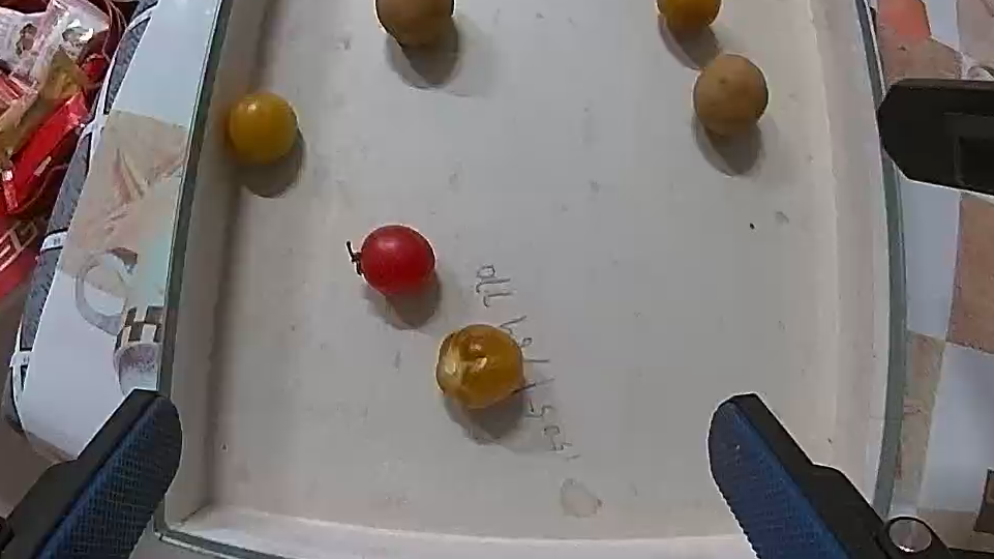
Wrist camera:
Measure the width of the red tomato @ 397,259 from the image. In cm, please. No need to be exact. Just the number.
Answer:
2
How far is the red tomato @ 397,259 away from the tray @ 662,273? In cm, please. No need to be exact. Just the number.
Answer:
8
